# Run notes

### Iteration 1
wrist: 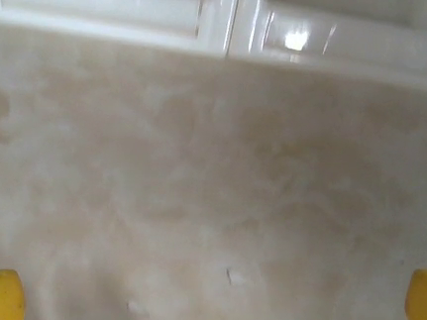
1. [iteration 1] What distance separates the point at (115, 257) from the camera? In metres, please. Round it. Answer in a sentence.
The picture puts the point at (115, 257) at a depth of 0.20 m.

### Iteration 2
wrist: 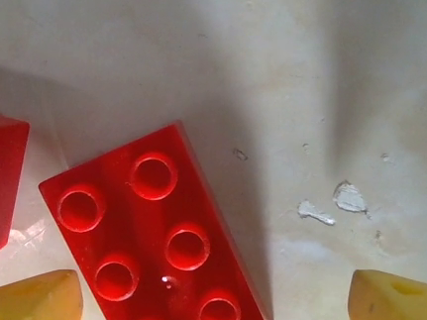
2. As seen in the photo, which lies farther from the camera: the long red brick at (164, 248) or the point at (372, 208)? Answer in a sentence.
Of the long red brick at (164, 248) and the point at (372, 208), the one with the larger depth is the point at (372, 208).
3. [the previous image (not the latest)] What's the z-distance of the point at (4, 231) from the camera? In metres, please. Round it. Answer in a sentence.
Seen from the camera, the point at (4, 231) lies at a depth of 0.19 m.

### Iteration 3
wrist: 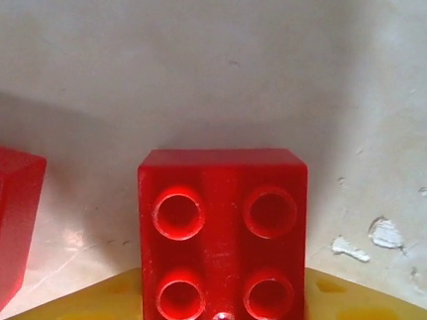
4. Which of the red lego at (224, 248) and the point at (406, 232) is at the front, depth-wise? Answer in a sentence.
Between the point at (406, 232) and the red lego at (224, 248), the nearer to the camera turns out to be the red lego at (224, 248).
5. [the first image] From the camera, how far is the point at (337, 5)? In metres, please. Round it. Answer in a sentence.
The point at (337, 5) lies at roughly 0.22 m from the camera.

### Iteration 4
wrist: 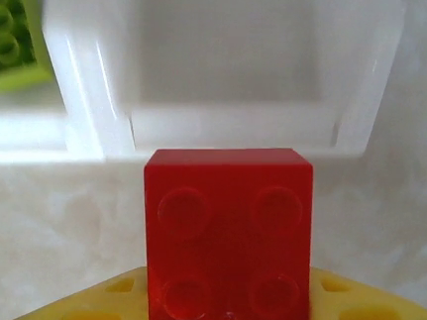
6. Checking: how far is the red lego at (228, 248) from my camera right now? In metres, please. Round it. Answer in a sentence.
The red lego at (228, 248) has a depth from the camera of 0.07 m.
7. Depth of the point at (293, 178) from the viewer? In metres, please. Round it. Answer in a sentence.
From the viewpoint of this photo, the point at (293, 178) is 0.07 m away.
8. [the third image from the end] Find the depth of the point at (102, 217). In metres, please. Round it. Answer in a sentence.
The estimated depth of the point at (102, 217) from the camera is 0.08 m.
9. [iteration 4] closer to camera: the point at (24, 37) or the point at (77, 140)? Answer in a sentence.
Of the two, the point at (24, 37) and the point at (77, 140), the one nearest the camera is the point at (77, 140).
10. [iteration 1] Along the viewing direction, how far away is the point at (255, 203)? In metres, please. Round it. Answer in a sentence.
The camera is separated from the point at (255, 203) by 0.21 m.
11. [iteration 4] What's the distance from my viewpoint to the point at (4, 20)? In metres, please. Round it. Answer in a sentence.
The point at (4, 20) lies at roughly 0.20 m from the camera.
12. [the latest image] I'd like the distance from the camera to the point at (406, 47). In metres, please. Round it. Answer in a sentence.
The point at (406, 47) has a depth from the camera of 0.22 m.
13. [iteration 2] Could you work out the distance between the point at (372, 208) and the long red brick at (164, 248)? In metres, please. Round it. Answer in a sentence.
The estimated distance from the long red brick at (164, 248) to the point at (372, 208) is 0.06 m.
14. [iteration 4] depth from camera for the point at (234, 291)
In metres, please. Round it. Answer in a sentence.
The camera sees the point at (234, 291) at a depth of 0.07 m.
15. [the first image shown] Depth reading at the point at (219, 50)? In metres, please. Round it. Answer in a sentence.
From where the picture was taken, the point at (219, 50) is about 0.18 m away.
